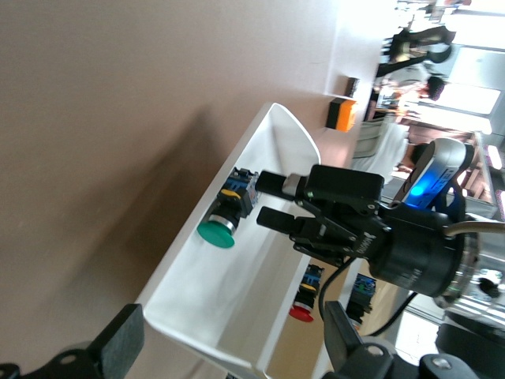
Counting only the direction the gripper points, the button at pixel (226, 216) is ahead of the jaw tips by 13.1 centimeters.
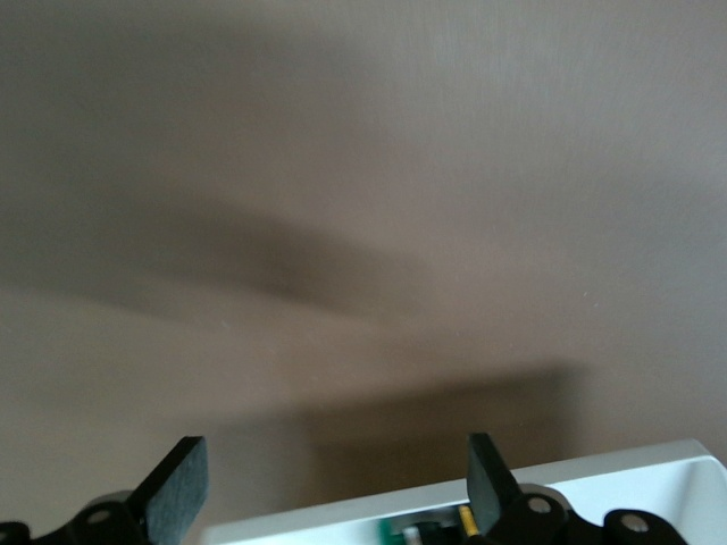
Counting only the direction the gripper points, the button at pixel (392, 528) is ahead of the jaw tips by 4.2 centimeters.
